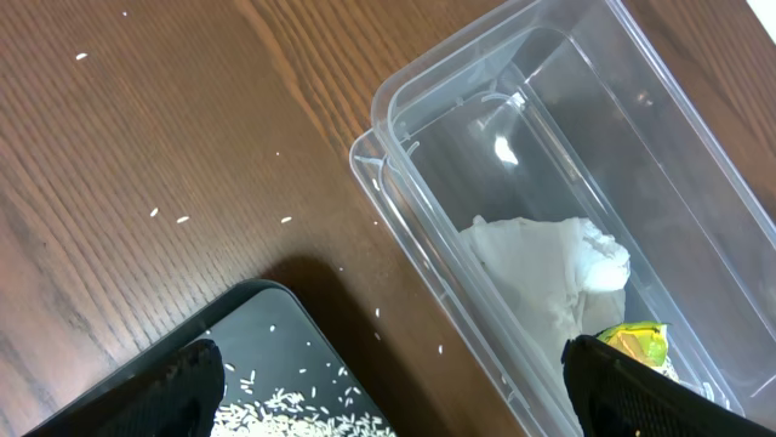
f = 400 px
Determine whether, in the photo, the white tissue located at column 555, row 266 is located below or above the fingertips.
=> above
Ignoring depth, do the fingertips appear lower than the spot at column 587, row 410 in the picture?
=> no
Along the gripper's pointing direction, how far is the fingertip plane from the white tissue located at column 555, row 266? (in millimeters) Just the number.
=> 143
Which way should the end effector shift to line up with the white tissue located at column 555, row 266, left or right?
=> right
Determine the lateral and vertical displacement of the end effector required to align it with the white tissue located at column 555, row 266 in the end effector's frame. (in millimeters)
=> right: 107, down: 66
